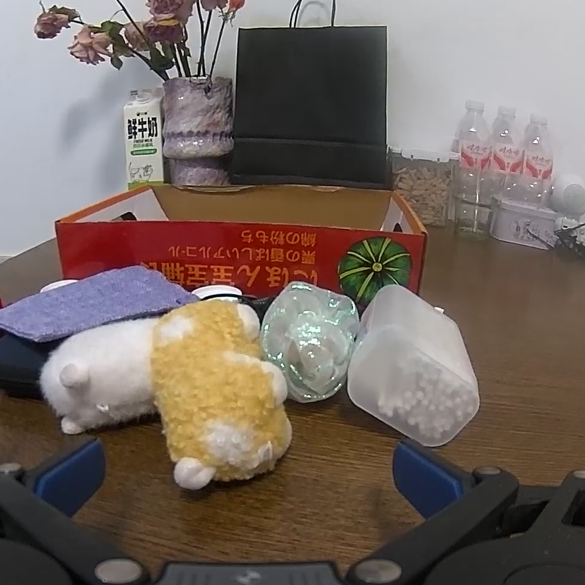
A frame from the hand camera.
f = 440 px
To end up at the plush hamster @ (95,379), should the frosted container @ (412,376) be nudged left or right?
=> left
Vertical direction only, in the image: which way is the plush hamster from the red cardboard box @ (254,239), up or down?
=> down
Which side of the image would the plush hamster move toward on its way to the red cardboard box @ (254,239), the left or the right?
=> right
